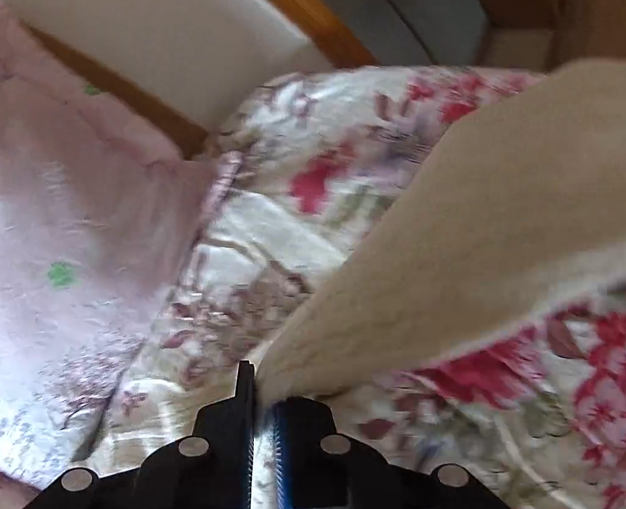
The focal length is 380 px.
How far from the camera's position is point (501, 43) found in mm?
1075

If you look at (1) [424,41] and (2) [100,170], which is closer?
(2) [100,170]

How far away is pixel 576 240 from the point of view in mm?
115

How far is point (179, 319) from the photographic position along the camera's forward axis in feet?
1.00

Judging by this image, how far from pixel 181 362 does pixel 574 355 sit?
0.26 meters

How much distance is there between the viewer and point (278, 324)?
8.99 inches

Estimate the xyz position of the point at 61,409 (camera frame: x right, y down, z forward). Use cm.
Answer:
(-22.1, 13.8, 26.0)

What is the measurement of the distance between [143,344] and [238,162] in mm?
191

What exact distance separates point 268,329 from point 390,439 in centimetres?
11.5

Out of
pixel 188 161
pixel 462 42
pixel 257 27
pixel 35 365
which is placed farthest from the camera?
pixel 462 42

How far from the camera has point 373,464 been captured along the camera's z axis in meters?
0.07

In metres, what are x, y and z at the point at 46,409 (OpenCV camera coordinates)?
(-0.230, 0.136, 0.250)

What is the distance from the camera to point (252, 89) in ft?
1.34

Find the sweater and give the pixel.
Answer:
(497, 221)

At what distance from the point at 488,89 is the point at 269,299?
195 mm

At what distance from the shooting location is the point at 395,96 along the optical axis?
25.5cm

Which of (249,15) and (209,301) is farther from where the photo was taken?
(249,15)

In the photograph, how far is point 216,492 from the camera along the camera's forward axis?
2.50 inches
